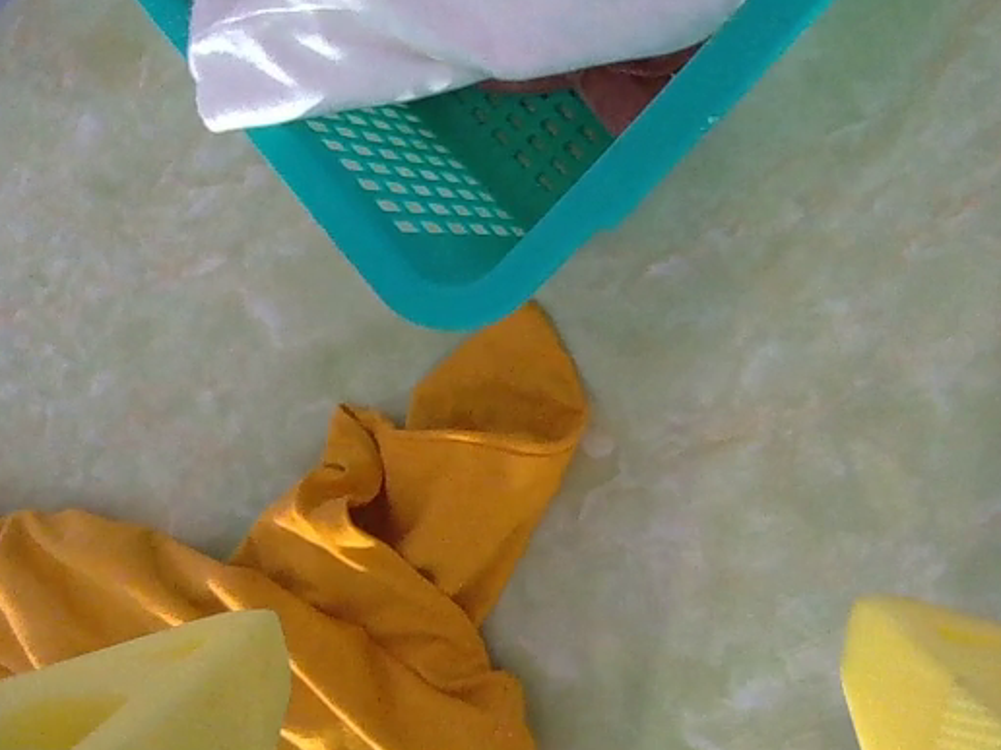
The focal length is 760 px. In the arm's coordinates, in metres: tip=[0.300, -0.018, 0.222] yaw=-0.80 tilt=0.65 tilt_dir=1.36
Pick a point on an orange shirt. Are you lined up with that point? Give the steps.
Orange shirt: pixel (449, 477)
Going straight down, the gripper lands at: (779, 483)
Error right in the image ≈ -0.127 m
Error up in the image ≈ 0.004 m
Image right, in the arm's axes = (cos(yaw), sin(yaw)) = (cos(-0.80), sin(-0.80)) = (0.697, -0.717)
Image up, in the arm's axes = (-sin(yaw), cos(yaw)) = (0.717, 0.697)
Move = error right * image right + error up * image up = -0.127 * (0.697, -0.717) + 0.004 * (0.717, 0.697) = (-0.086, 0.094) m
Goal = tip + move = (0.300, -0.018) + (-0.086, 0.094) = (0.214, 0.076) m
Distance to move = sqrt((-0.086)^2 + 0.094^2) = 0.127 m
Lined up (within 0.02 m)? 0.127 >= 0.02, so no
